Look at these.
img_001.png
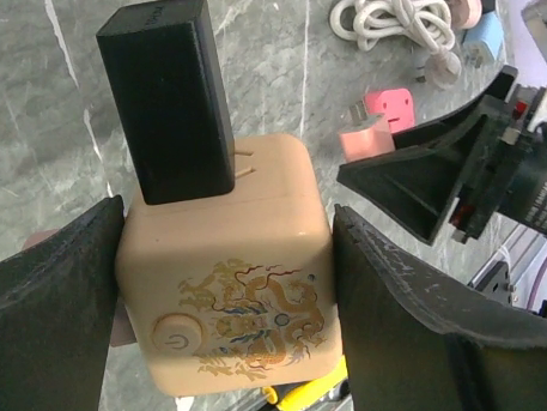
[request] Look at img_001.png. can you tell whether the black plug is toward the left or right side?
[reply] left
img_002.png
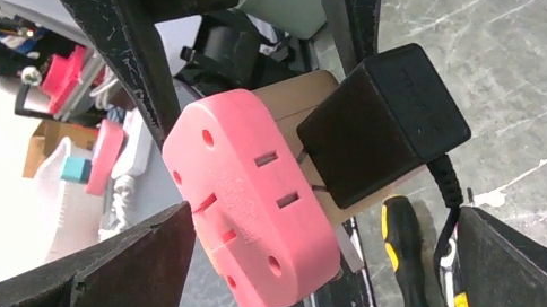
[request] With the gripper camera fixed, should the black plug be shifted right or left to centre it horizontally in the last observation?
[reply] left
